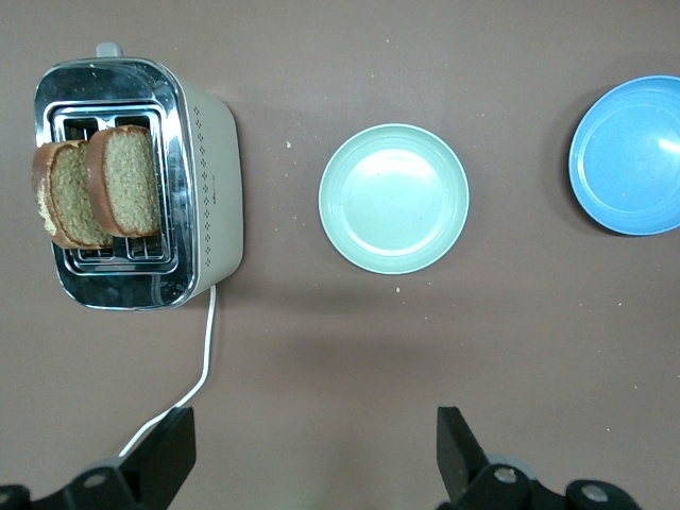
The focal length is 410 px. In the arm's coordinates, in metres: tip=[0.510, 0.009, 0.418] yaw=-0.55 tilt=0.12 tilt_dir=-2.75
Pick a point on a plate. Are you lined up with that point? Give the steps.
Plate: at (393, 190)
Going straight down, the gripper lands at: (358, 248)
Error right in the picture ≈ 0.049 m
Error up in the picture ≈ 0.078 m
Picture right, in the arm's axes = (cos(yaw), sin(yaw)) = (cos(-0.55), sin(-0.55)) = (0.853, -0.523)
Picture up, in the arm's axes = (-sin(yaw), cos(yaw)) = (0.523, 0.853)
Move = error right × picture right + error up × picture up = 0.049 × (0.853, -0.523) + 0.078 × (0.523, 0.853) = (0.083, 0.041) m
Target = tip + move = (0.510, 0.009) + (0.083, 0.041) = (0.593, 0.050) m
Length of the move = √(0.083² + 0.041²) = 0.093 m
Lined up (within 0.02 m)? 0.093 ≥ 0.02, so no
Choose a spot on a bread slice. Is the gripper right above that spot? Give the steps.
Bread slice: at (60, 172)
Going straight down, the gripper lands at: (358, 248)
Error right in the picture ≈ -0.262 m
Error up in the picture ≈ 0.104 m
Picture right, in the arm's axes = (cos(yaw), sin(yaw)) = (cos(-0.55), sin(-0.55)) = (0.853, -0.523)
Picture up, in the arm's axes = (-sin(yaw), cos(yaw)) = (0.523, 0.853)
Move = error right × picture right + error up × picture up = -0.262 × (0.853, -0.523) + 0.104 × (0.523, 0.853) = (-0.169, 0.226) m
Target = tip + move = (0.510, 0.009) + (-0.169, 0.226) = (0.341, 0.235) m
Length of the move = √((-0.169)² + 0.226²) = 0.282 m
Lined up (within 0.02 m)? 0.282 ≥ 0.02, so no
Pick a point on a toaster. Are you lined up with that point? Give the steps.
Toaster: at (86, 96)
Going straight down, the gripper lands at: (358, 248)
Error right in the picture ≈ -0.251 m
Error up in the picture ≈ 0.176 m
Picture right, in the arm's axes = (cos(yaw), sin(yaw)) = (cos(-0.55), sin(-0.55)) = (0.853, -0.523)
Picture up, in the arm's axes = (-sin(yaw), cos(yaw)) = (0.523, 0.853)
Move = error right × picture right + error up × picture up = -0.251 × (0.853, -0.523) + 0.176 × (0.523, 0.853) = (-0.122, 0.281) m
Target = tip + move = (0.510, 0.009) + (-0.122, 0.281) = (0.388, 0.290) m
Length of the move = √((-0.122)² + 0.281²) = 0.306 m
Lined up (within 0.02 m)? 0.306 ≥ 0.02, so no
